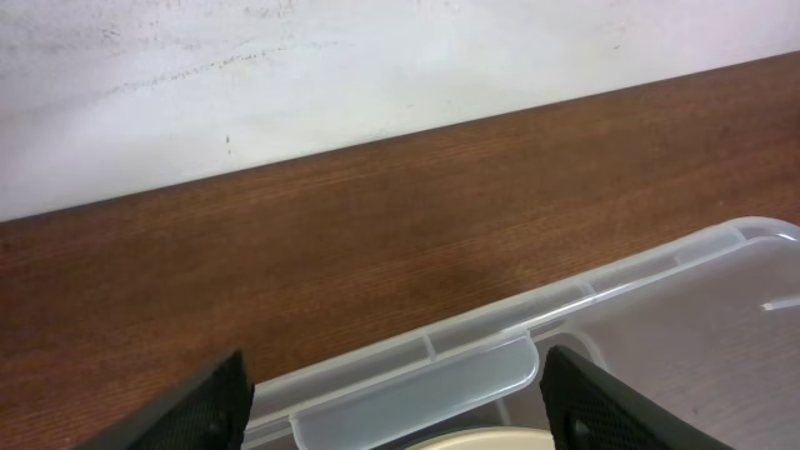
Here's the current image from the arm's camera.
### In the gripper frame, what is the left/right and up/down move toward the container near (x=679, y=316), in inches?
Right by 7.1 in, down by 3.7 in.

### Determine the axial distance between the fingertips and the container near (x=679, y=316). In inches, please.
Around 5.4 in.

